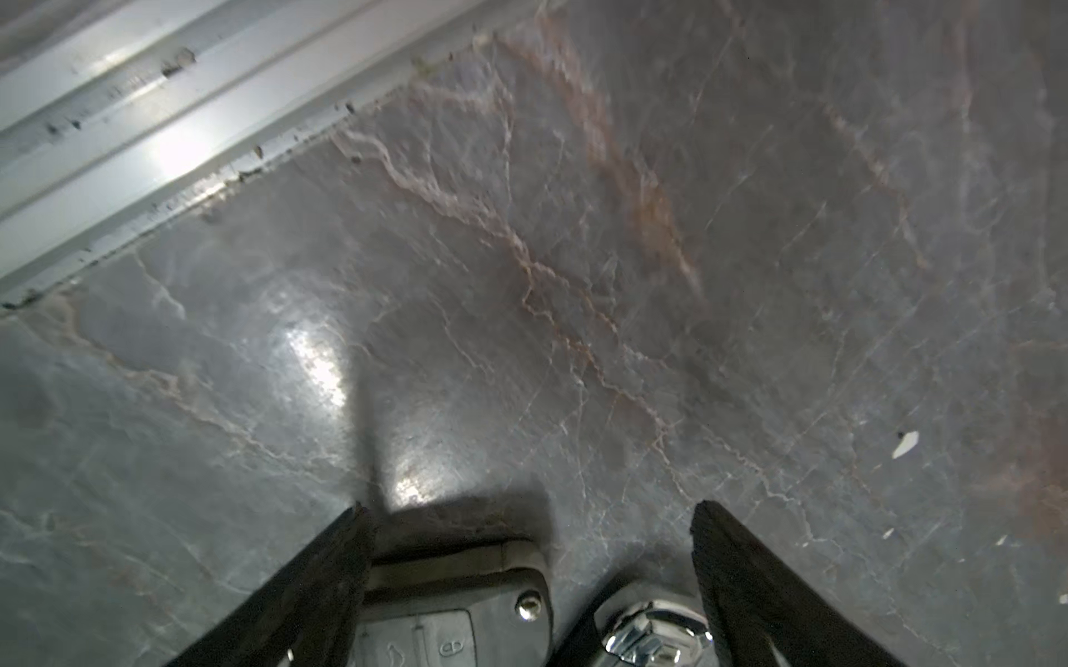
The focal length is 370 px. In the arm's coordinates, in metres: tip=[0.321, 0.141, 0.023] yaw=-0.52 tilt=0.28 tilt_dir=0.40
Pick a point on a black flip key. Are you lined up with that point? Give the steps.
Black flip key: pixel (451, 606)
Going straight down, the gripper lands at: (526, 499)
Offset right in the image: about -0.021 m
Offset up in the image: about -0.014 m
Image right, in the arm's axes = (cos(yaw), sin(yaw)) = (cos(-0.52), sin(-0.52)) = (0.868, -0.497)
Image up, in the arm's axes = (-sin(yaw), cos(yaw)) = (0.497, 0.868)
Move = offset right * image right + offset up * image up = -0.021 * (0.868, -0.497) + (-0.014) * (0.497, 0.868) = (-0.025, -0.002) m
New position = tip + move = (0.321, 0.141) + (-0.025, -0.002) = (0.296, 0.139) m
Distance to move = sqrt((-0.025)^2 + (-0.002)^2) = 0.025 m
Lined up (within 0.02 m)? 0.025 >= 0.02, so no
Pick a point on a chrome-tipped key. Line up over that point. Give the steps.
Chrome-tipped key: pixel (652, 630)
Going straight down, the gripper lands at: (526, 499)
Offset right in the image: about 0.035 m
Offset up in the image: about -0.037 m
Image right, in the arm's axes = (cos(yaw), sin(yaw)) = (cos(-0.52), sin(-0.52)) = (0.868, -0.497)
Image up, in the arm's axes = (-sin(yaw), cos(yaw)) = (0.497, 0.868)
Move = offset right * image right + offset up * image up = 0.035 * (0.868, -0.497) + (-0.037) * (0.497, 0.868) = (0.012, -0.050) m
New position = tip + move = (0.321, 0.141) + (0.012, -0.050) = (0.333, 0.091) m
Distance to move = sqrt(0.012^2 + (-0.050)^2) = 0.051 m
Already lined up (within 0.02 m)? 0.051 >= 0.02, so no
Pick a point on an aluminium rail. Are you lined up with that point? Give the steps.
Aluminium rail: pixel (145, 145)
Going straight down, the gripper lands at: (526, 499)
Offset right in the image: about -0.074 m
Offset up in the image: about 0.085 m
Image right, in the arm's axes = (cos(yaw), sin(yaw)) = (cos(-0.52), sin(-0.52)) = (0.868, -0.497)
Image up, in the arm's axes = (-sin(yaw), cos(yaw)) = (0.497, 0.868)
Move = offset right * image right + offset up * image up = -0.074 * (0.868, -0.497) + 0.085 * (0.497, 0.868) = (-0.022, 0.111) m
New position = tip + move = (0.321, 0.141) + (-0.022, 0.111) = (0.299, 0.252) m
Distance to move = sqrt((-0.022)^2 + 0.111^2) = 0.113 m
Lined up (within 0.02 m)? 0.113 >= 0.02, so no
